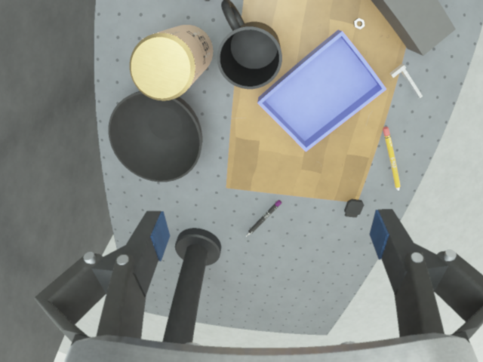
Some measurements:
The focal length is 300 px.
Operator: Is the can at x=170, y=61 in excess of 5 inches from the lens? Return a boolean.
Robot: true
Operator: Is the tray at x=321, y=90 in excess of 10 inches from the lens? Return a boolean.
Robot: true
Operator: Is the nut at x=361, y=25 in excess of 30 inches from the lens? Return a boolean.
Robot: false
Operator: Is the hex key at x=408, y=78 in excess of 34 inches from the lens? Return a boolean.
Robot: false
Operator: Is the surface at x=476, y=262 in excess of 43 inches from the lens? Return a boolean.
Robot: true
Operator: Is the bowl at x=155, y=136 in excess of 10 inches from the lens? Return a boolean.
Robot: true
